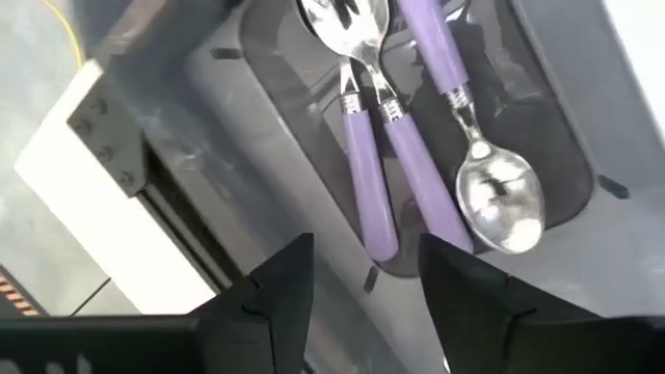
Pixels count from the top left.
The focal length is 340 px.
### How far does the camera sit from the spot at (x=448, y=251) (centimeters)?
approx. 9.0 cm

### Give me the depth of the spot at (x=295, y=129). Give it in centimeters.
approx. 20.7 cm

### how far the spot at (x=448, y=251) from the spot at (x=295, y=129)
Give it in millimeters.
approx. 140 mm

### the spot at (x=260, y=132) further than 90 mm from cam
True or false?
true

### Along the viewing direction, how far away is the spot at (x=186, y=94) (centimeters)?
approx. 21.0 cm

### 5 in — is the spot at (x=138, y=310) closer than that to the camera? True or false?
false

